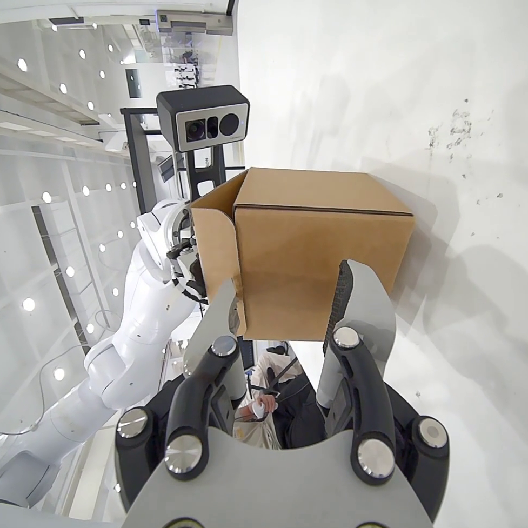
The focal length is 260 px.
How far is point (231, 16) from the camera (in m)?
2.797
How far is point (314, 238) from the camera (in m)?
0.118
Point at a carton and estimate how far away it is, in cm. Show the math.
Pixel: (305, 260)
Endpoints: (199, 252), (403, 258)
Size in the image = sqrt((403 - 199)**2 + (258 - 252)**2) = 204 px
Real size ~ 9.9 cm
Distance from the camera = focal length * real size / size in the image = 260 * 9.9 / 204 = 12.6 cm
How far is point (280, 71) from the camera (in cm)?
30.5
